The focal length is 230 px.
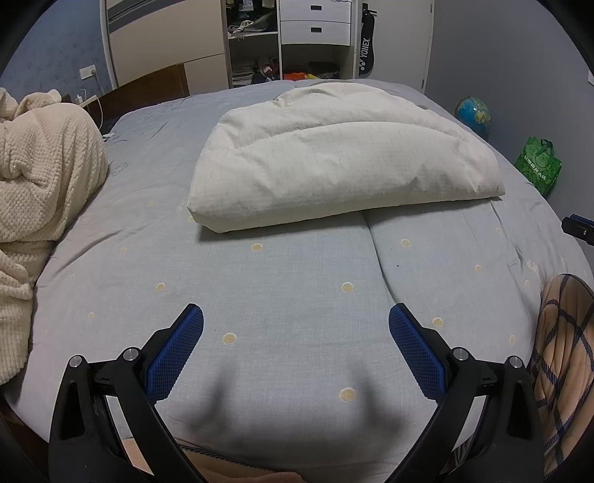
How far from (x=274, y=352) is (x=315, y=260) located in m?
0.11

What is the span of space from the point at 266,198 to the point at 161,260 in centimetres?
15.8

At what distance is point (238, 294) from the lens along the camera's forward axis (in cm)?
22.6

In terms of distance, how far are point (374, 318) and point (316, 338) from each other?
0.203 feet

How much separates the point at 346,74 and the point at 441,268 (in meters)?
1.75

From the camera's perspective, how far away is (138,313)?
0.678ft

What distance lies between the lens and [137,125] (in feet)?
2.33

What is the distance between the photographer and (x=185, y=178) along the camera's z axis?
386 millimetres

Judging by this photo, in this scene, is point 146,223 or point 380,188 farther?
point 146,223

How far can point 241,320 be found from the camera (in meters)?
0.20

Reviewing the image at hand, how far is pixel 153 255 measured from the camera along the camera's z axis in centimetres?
26.3

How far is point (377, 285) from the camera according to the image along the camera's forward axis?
0.769 ft

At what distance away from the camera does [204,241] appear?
0.907ft

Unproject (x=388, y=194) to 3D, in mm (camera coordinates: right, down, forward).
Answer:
(114, -62, 267)

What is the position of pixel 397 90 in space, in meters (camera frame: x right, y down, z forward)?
(0.463, -0.709, 0.808)

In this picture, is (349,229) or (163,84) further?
(163,84)

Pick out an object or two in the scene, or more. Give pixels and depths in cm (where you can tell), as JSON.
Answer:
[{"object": "grey-blue bed", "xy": [281, 282], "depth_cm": 23.7}, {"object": "cream knitted blanket", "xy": [40, 174]}, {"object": "white quilt", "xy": [342, 156], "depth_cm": 25.4}]

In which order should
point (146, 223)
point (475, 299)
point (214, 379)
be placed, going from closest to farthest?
point (214, 379)
point (475, 299)
point (146, 223)
